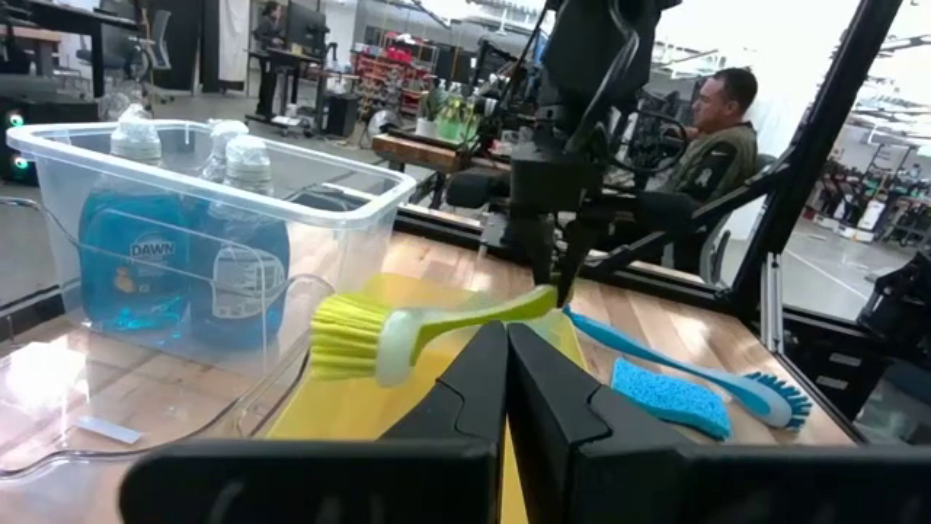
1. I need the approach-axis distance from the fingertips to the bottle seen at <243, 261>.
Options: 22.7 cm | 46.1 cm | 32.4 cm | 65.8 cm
22.7 cm
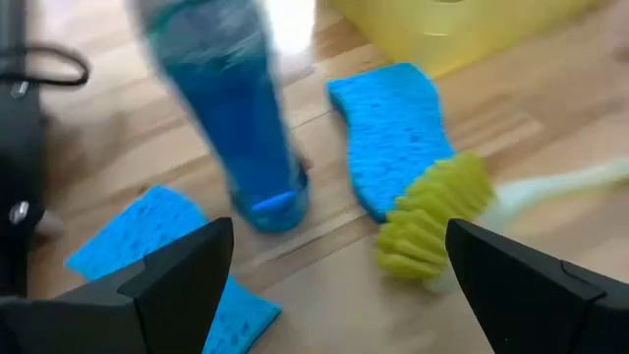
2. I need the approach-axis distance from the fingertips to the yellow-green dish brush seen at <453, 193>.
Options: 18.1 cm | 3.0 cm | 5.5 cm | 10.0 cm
5.5 cm
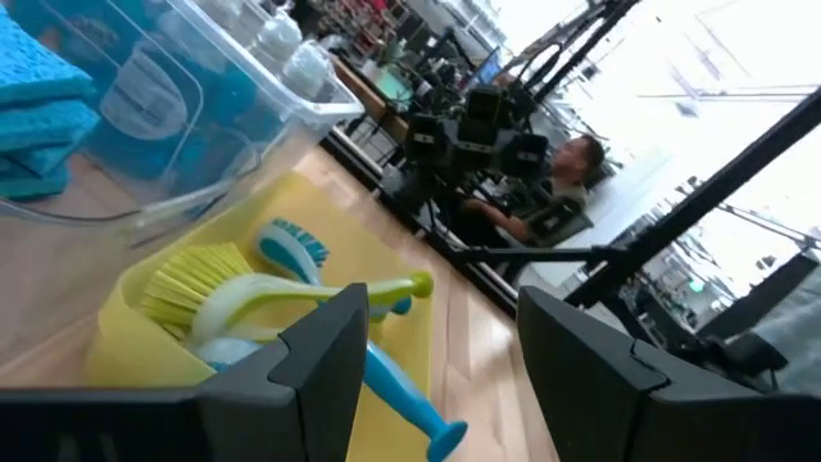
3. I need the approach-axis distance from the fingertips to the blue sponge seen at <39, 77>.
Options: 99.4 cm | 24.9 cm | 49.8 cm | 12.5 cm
12.5 cm
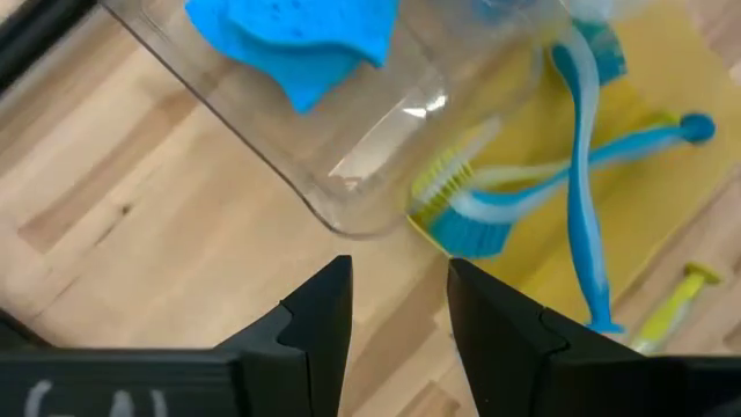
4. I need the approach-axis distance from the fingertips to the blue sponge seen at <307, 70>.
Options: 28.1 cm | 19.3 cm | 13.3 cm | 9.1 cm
19.3 cm
